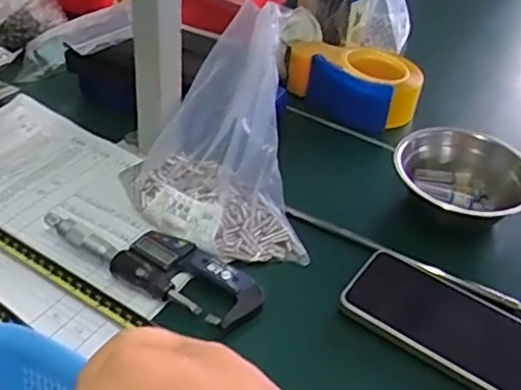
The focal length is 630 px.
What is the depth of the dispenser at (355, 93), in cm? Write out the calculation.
Edges: (288, 65), (417, 104)
Physical size ≈ 15.9 cm
Apparent size = sqrt((417 - 288)^2 + (104 - 65)^2) = 135 px
Depth = focal length * physical size / apparent size = 630 * 15.9 / 135 = 74.2 cm
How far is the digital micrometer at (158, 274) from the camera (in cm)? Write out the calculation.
Edges: (50, 211), (256, 314)
Physical size ≈ 18.4 cm
Apparent size = sqrt((256 - 50)^2 + (314 - 211)^2) = 230 px
Depth = focal length * physical size / apparent size = 630 * 18.4 / 230 = 50.4 cm
